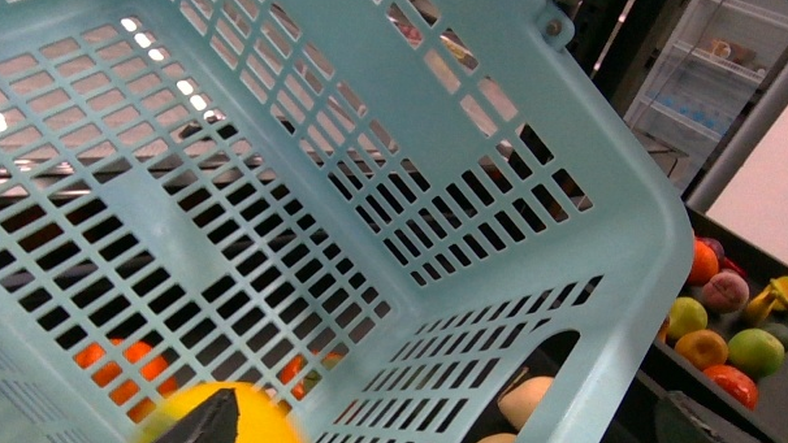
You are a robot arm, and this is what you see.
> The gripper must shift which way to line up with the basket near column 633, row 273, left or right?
right
